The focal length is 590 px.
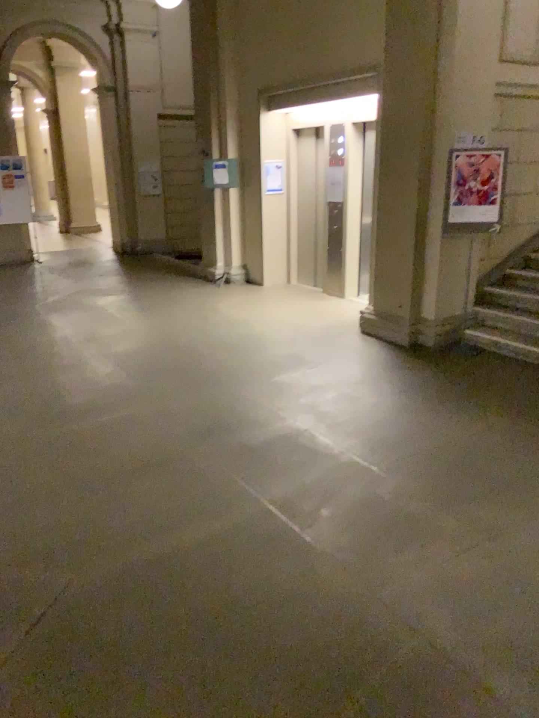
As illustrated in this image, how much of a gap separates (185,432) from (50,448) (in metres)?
0.87

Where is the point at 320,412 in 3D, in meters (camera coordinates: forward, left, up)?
(4.32, -0.38, -0.44)

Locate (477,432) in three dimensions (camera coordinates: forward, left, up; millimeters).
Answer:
(3986, -1400, -542)

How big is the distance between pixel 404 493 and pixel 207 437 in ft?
4.47

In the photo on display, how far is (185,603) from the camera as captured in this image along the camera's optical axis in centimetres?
244

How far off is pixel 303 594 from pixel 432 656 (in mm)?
558

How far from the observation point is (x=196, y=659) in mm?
2170

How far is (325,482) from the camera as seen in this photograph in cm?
337

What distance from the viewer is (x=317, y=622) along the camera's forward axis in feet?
7.62

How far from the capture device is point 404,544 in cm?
281

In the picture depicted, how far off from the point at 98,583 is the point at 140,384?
8.11 feet

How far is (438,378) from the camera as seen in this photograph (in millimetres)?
4973

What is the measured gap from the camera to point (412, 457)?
3.64m

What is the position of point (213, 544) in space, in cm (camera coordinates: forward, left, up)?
(282, 26, -92)

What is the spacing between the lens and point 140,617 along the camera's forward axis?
93.4 inches

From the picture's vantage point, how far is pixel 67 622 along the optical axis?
235 centimetres

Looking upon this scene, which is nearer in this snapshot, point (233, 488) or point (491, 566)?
point (491, 566)

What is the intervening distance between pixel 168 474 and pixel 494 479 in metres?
1.87

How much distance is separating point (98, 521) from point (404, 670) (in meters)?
1.65
